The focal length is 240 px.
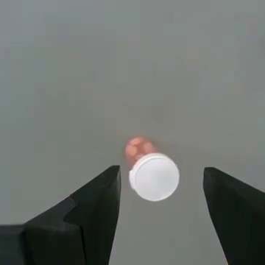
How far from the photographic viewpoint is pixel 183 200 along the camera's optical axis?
0.20m

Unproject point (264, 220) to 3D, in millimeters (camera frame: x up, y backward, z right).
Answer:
(-23, -61, 35)

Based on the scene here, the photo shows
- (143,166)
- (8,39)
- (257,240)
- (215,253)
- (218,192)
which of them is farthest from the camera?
(215,253)

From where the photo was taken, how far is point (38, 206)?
0.18m

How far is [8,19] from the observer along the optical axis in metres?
0.16

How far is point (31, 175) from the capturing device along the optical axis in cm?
17.9

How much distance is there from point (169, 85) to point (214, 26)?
55mm

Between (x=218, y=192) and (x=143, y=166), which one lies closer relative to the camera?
(x=218, y=192)

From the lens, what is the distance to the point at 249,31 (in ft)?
0.60

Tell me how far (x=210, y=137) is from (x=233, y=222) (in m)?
0.12

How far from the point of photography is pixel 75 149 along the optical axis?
7.09 inches

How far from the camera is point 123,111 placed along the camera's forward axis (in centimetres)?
18.0

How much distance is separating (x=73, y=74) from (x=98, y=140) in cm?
5.1

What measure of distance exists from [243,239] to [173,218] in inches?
5.48

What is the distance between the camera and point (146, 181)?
5.13 inches

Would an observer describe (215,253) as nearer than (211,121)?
No

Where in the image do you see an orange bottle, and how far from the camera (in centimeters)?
(151, 171), 13.1 centimeters

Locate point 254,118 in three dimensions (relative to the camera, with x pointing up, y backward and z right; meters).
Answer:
(0.012, -0.197, 0.103)
